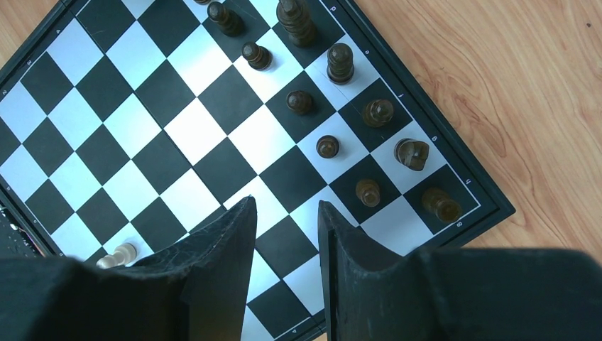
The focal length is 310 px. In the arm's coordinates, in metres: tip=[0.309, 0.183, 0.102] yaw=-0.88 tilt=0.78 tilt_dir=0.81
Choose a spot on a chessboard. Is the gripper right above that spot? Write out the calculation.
Chessboard: at (164, 122)
Going straight down, the gripper lands at: (302, 184)
Error right in the image: about -0.103 m
Error up in the image: about 0.045 m
Image right, in the arm's axes = (cos(yaw), sin(yaw)) = (cos(-0.88), sin(-0.88)) = (0.637, -0.771)
Image up, in the arm's axes = (-sin(yaw), cos(yaw)) = (0.771, 0.637)
Move = error right * image right + error up * image up = -0.103 * (0.637, -0.771) + 0.045 * (0.771, 0.637) = (-0.031, 0.108) m
Goal = tip + move = (0.309, 0.183) + (-0.031, 0.108) = (0.278, 0.291) m
Length of the move = sqrt((-0.031)^2 + 0.108^2) = 0.112 m
Lined up (within 0.02 m)? 0.112 >= 0.02, so no
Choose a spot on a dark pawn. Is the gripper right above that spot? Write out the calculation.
Dark pawn: at (255, 53)
Going straight down, the gripper lands at: (302, 184)
Error right in the image: about -0.026 m
Error up in the image: about 0.085 m
Image right, in the arm's axes = (cos(yaw), sin(yaw)) = (cos(-0.88), sin(-0.88)) = (0.637, -0.771)
Image up, in the arm's axes = (-sin(yaw), cos(yaw)) = (0.771, 0.637)
Move = error right * image right + error up * image up = -0.026 * (0.637, -0.771) + 0.085 * (0.771, 0.637) = (0.049, 0.074) m
Goal = tip + move = (0.309, 0.183) + (0.049, 0.074) = (0.358, 0.257) m
Length of the move = sqrt(0.049^2 + 0.074^2) = 0.089 m
Lined up (within 0.02 m)? 0.089 >= 0.02, so no
